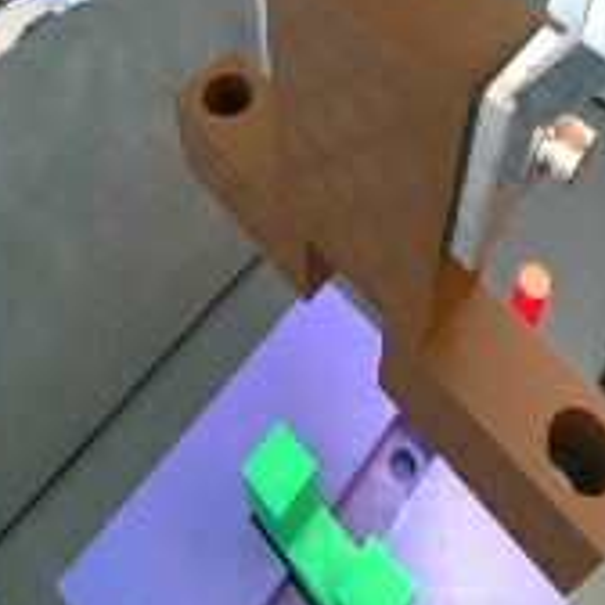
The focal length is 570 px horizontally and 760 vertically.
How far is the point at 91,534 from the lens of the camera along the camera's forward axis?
0.419 meters

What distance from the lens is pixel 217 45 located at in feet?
1.559

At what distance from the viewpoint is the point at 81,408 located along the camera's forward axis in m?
0.439

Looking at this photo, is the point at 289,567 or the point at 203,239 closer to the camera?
the point at 289,567

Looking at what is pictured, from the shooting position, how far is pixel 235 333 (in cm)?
48.3

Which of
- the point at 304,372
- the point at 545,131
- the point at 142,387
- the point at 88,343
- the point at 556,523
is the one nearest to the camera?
the point at 545,131

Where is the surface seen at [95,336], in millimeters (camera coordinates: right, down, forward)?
(-155, 19, 439)

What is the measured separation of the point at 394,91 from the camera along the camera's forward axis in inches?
4.71

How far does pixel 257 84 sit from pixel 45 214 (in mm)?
254

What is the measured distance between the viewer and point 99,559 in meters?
0.357

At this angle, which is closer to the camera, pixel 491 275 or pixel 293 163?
pixel 293 163

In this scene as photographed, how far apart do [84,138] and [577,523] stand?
0.388 meters

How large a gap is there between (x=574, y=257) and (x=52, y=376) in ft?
1.437

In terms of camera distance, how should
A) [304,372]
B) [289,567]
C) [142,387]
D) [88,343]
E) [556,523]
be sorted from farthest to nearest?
[142,387] → [88,343] → [304,372] → [289,567] → [556,523]

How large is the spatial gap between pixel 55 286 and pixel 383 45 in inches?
14.33

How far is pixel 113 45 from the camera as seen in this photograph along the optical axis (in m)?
0.430

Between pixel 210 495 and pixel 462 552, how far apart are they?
0.159m

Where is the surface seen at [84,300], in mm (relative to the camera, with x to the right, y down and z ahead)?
(-162, -2, 433)

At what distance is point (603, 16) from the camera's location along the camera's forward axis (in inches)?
3.25

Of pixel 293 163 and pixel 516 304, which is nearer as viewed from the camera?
pixel 293 163

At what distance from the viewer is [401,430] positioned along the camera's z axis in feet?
1.311

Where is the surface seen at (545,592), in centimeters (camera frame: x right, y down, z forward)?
(14.3, 12.8, 33.1)

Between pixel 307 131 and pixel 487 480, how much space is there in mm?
94
